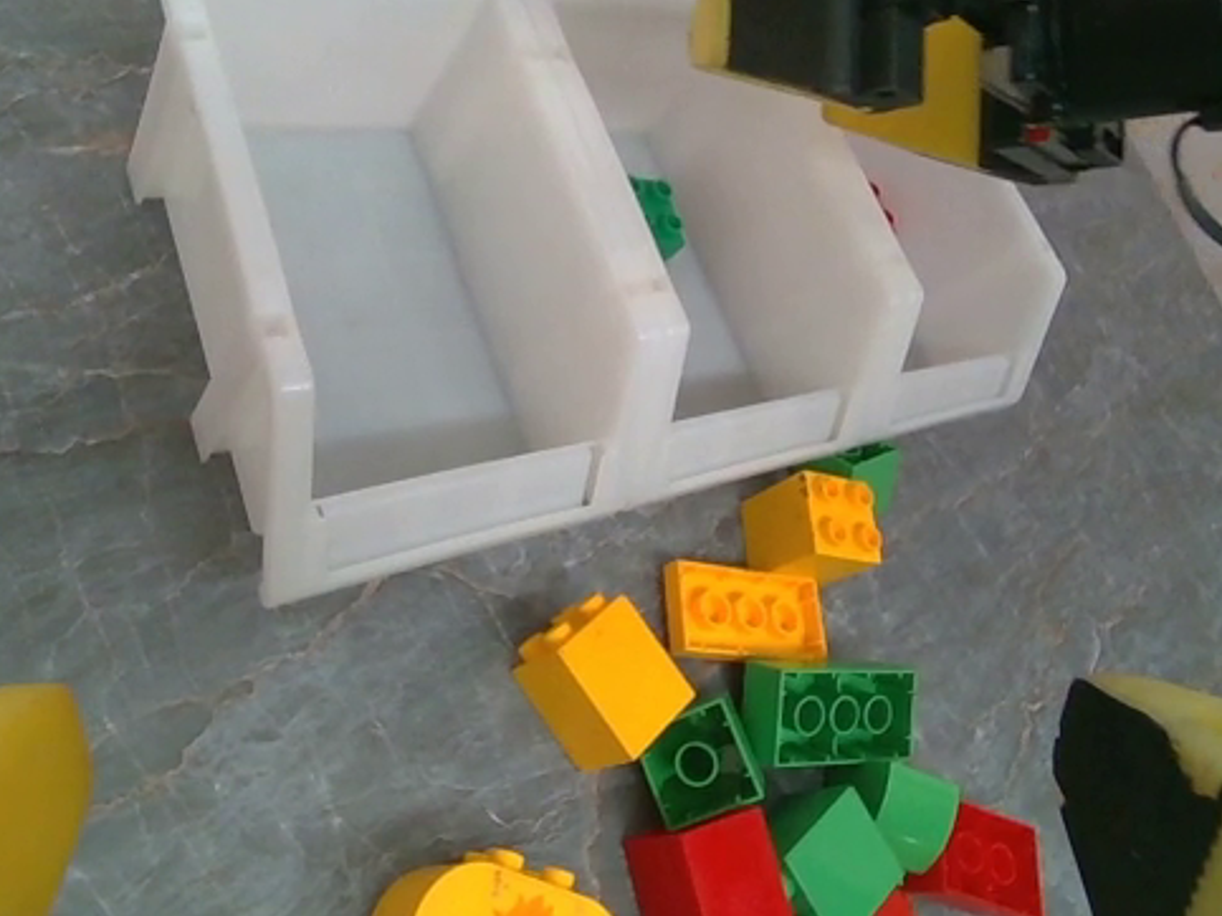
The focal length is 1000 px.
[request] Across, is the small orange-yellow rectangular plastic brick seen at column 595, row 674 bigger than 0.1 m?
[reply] No.
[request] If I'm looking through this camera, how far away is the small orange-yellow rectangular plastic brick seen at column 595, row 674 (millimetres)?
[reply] ~291 mm.
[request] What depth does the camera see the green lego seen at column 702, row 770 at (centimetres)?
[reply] ~31.2 cm.
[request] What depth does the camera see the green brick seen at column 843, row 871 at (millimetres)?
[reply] ~303 mm.
